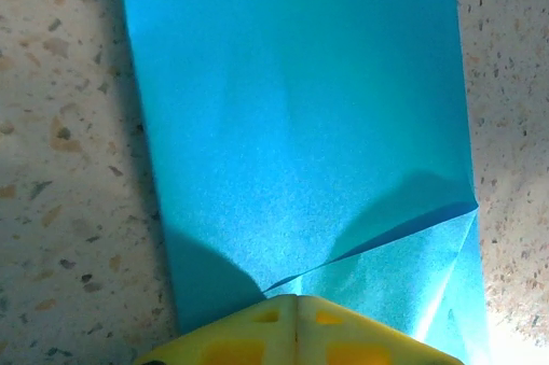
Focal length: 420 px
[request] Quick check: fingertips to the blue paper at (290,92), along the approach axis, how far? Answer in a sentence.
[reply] The along-axis distance from the fingertips to the blue paper at (290,92) works out to 23 mm.
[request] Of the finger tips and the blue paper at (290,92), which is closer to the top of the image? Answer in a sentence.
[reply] The blue paper at (290,92) is nearer the top of the image than the finger tips.
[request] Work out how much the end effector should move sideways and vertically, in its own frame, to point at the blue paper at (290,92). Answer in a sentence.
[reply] To line the gripper up with the blue paper at (290,92) in its own frame, it should move 2 mm left and 45 mm up.
